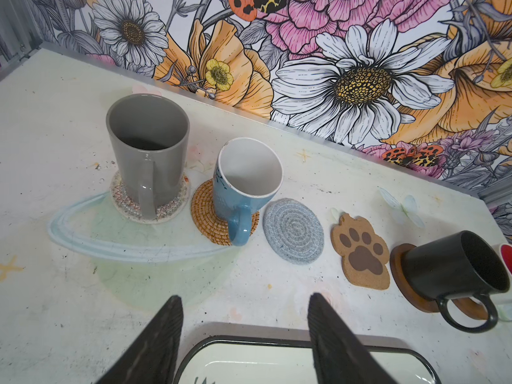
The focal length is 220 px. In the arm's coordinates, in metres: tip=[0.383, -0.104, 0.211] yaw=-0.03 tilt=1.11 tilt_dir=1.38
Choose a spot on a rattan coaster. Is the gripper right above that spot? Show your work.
Rattan coaster: at (207, 216)
Spot straight below the gripper: (190, 335)
Error right in the picture ≈ 0.004 m
Error up in the picture ≈ 0.139 m
Picture right, in the arm's axes = (cos(yaw), sin(yaw)) = (cos(-0.03), sin(-0.03)) = (1.000, -0.030)
Picture up, in the arm's axes = (-sin(yaw), cos(yaw)) = (0.030, 1.000)
Move = error right × picture right + error up × picture up = 0.004 × (1.000, -0.030) + 0.139 × (0.030, 1.000) = (0.008, 0.139) m
New position = tip + move = (0.383, -0.104) + (0.008, 0.139) = (0.391, 0.035) m
Distance to move = √(0.008² + 0.139²) = 0.139 m
Lined up (within 0.02 m)? 0.139 ≥ 0.02, so no
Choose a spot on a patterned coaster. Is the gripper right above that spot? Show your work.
Patterned coaster: at (177, 202)
Spot straight below the gripper: (190, 335)
Error right in the picture ≈ -0.043 m
Error up in the picture ≈ 0.151 m
Picture right, in the arm's axes = (cos(yaw), sin(yaw)) = (cos(-0.03), sin(-0.03)) = (1.000, -0.030)
Picture up, in the arm's axes = (-sin(yaw), cos(yaw)) = (0.030, 1.000)
Move = error right × picture right + error up × picture up = -0.043 × (1.000, -0.030) + 0.151 × (0.030, 1.000) = (-0.038, 0.152) m
New position = tip + move = (0.383, -0.104) + (-0.038, 0.152) = (0.345, 0.048) m
Distance to move = √((-0.038)² + 0.152²) = 0.157 m
Lined up (within 0.02 m)? 0.157 ≥ 0.02, so no
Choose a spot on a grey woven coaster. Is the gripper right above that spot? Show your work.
Grey woven coaster: at (293, 231)
Spot straight below the gripper: (190, 335)
Error right in the picture ≈ 0.146 m
Error up in the picture ≈ 0.135 m
Picture right, in the arm's axes = (cos(yaw), sin(yaw)) = (cos(-0.03), sin(-0.03)) = (1.000, -0.030)
Picture up, in the arm's axes = (-sin(yaw), cos(yaw)) = (0.030, 1.000)
Move = error right × picture right + error up × picture up = 0.146 × (1.000, -0.030) + 0.135 × (0.030, 1.000) = (0.150, 0.131) m
New position = tip + move = (0.383, -0.104) + (0.150, 0.131) = (0.533, 0.027) m
Distance to move = √(0.150² + 0.131²) = 0.199 m
Lined up (within 0.02 m)? 0.199 ≥ 0.02, so no
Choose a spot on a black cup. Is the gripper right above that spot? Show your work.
Black cup: at (452, 263)
Spot straight below the gripper: (190, 335)
Error right in the picture ≈ 0.351 m
Error up in the picture ≈ 0.081 m
Picture right, in the arm's axes = (cos(yaw), sin(yaw)) = (cos(-0.03), sin(-0.03)) = (1.000, -0.030)
Picture up, in the arm's axes = (-sin(yaw), cos(yaw)) = (0.030, 1.000)
Move = error right × picture right + error up × picture up = 0.351 × (1.000, -0.030) + 0.081 × (0.030, 1.000) = (0.353, 0.070) m
New position = tip + move = (0.383, -0.104) + (0.353, 0.070) = (0.736, -0.034) m
Distance to move = √(0.353² + 0.070²) = 0.360 m
Lined up (within 0.02 m)? 0.360 ≥ 0.02, so no
